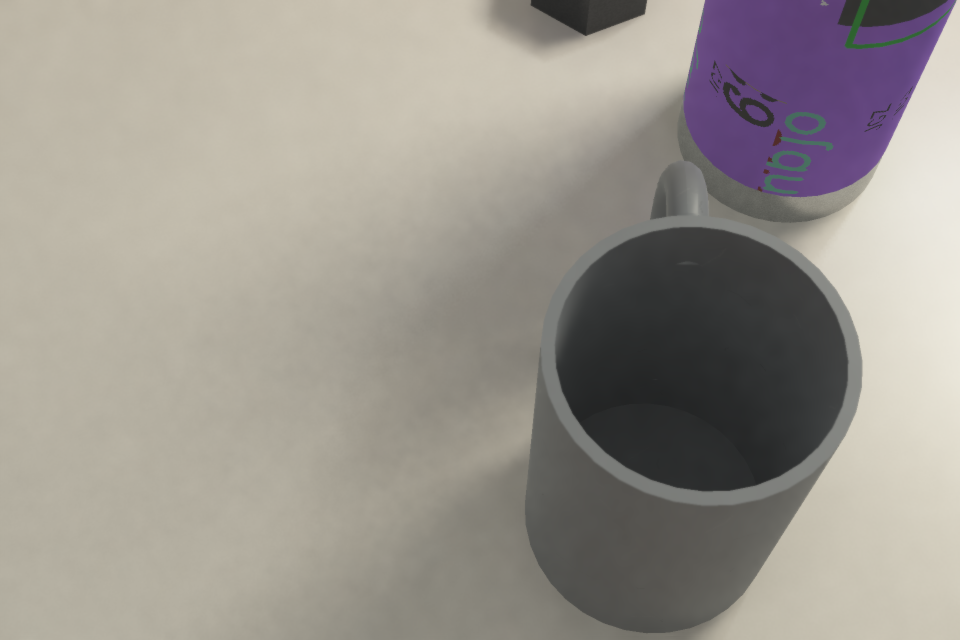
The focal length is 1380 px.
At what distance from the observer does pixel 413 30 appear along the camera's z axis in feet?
1.510

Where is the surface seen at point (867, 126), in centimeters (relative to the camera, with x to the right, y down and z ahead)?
(10.8, -5.4, 38.5)

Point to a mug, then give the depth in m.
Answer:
(683, 405), 0.391 m

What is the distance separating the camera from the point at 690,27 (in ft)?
1.513

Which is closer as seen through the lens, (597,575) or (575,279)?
(575,279)

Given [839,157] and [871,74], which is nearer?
[871,74]

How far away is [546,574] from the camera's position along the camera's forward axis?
14.74 inches

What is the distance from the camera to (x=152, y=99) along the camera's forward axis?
1.467ft

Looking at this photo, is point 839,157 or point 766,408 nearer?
point 766,408

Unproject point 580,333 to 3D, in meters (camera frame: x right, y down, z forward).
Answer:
(0.024, 0.003, 0.333)

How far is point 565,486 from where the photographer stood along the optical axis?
0.309m

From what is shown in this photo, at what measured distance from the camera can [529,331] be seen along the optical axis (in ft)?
1.344

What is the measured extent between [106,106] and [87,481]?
129 millimetres

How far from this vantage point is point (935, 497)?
38.7 centimetres

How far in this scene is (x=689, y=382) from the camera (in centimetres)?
37.7

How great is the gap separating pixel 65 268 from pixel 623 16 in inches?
7.77

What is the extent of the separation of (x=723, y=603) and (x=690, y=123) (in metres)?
0.147
